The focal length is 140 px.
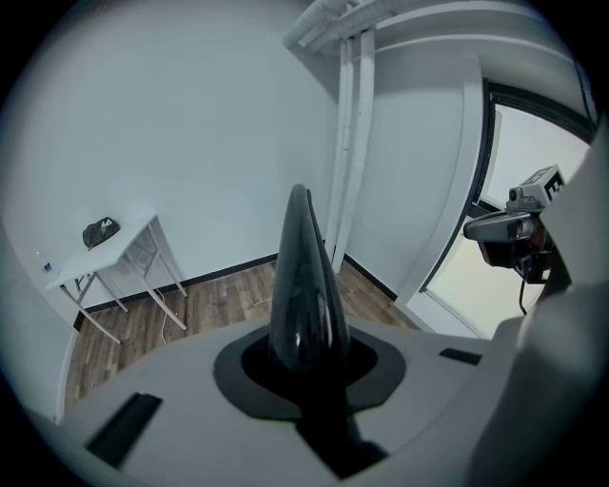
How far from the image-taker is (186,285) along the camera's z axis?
1173 mm

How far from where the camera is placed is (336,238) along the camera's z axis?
4.428 feet

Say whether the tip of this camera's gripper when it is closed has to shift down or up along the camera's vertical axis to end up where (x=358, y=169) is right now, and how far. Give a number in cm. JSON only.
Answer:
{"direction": "up", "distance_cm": 57.3}

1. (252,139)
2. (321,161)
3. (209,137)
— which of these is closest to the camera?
(209,137)

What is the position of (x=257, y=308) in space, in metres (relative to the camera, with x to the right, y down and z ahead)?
(-0.399, 0.529, 1.088)

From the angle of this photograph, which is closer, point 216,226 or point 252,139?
point 252,139

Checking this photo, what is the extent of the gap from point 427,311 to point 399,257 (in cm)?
56.7

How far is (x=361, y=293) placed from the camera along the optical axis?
1.248 meters

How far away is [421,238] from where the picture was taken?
0.844 metres

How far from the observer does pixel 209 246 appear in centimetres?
114.6

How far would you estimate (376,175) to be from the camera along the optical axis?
1.002 m

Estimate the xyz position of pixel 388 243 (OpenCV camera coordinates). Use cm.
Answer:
(67.8, -0.2, 108.9)

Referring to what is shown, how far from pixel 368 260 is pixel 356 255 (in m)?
0.158

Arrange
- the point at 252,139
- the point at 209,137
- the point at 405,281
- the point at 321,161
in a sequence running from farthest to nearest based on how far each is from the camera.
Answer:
1. the point at 321,161
2. the point at 405,281
3. the point at 252,139
4. the point at 209,137

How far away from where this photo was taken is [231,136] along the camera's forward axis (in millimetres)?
824

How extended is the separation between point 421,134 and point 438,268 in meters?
1.024

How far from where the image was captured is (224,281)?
1.299 m

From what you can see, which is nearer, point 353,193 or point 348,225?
point 353,193

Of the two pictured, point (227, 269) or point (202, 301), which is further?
point (227, 269)

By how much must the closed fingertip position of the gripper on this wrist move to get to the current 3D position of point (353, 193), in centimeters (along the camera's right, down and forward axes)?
(34.1, -42.8, 89.1)

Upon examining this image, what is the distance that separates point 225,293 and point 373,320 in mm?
1297

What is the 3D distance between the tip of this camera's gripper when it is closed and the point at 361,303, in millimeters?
1241

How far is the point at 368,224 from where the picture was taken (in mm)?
1213

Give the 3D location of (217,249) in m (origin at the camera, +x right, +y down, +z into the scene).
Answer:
(-0.812, 0.050, 1.196)

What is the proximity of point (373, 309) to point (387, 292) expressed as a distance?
0.237m

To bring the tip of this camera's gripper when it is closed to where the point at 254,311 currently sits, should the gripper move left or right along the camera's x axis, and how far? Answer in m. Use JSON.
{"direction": "left", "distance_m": 0.424}

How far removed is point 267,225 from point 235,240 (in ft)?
1.087
